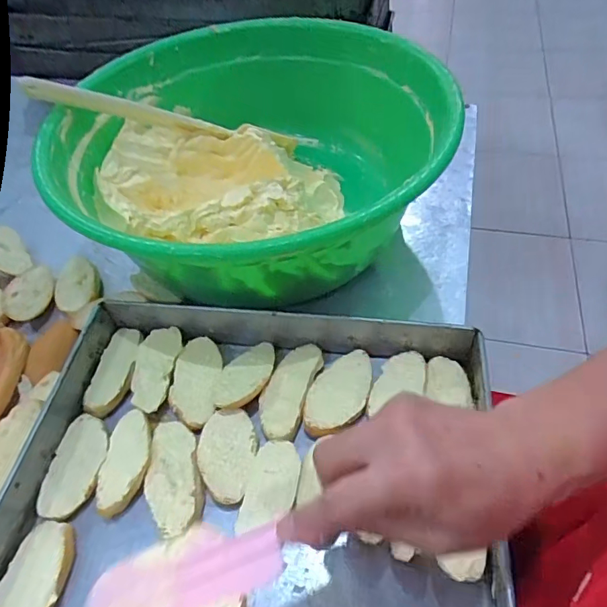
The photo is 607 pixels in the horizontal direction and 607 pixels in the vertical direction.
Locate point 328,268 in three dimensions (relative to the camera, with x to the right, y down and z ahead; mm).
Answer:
(23, -33, 443)

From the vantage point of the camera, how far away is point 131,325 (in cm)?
48.3

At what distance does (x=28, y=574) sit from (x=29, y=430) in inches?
4.32

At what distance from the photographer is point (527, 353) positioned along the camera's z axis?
1191 millimetres

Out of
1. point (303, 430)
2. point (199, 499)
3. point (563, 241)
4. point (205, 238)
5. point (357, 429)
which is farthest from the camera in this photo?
point (563, 241)

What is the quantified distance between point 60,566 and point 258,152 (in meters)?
0.46

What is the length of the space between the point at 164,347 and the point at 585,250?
1.38m

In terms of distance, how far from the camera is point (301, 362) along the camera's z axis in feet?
1.47

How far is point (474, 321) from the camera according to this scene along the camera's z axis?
1522 millimetres

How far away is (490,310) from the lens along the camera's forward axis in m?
1.49

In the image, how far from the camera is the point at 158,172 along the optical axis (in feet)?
1.91

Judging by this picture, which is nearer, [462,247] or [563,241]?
[462,247]

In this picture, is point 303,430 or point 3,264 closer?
point 303,430

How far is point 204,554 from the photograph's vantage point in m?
0.25

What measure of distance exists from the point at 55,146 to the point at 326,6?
46.8 cm

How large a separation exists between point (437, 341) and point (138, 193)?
0.37m

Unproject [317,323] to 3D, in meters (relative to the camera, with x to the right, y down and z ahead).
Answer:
(0.013, 0.019, 0.439)

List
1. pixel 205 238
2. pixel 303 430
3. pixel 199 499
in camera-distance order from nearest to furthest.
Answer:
pixel 199 499 → pixel 303 430 → pixel 205 238

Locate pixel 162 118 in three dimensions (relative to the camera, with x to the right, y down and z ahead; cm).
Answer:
(-16.9, -22.1, 56.6)

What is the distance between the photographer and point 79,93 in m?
0.51

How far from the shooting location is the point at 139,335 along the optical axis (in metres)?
0.47

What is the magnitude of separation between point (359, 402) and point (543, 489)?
0.647ft
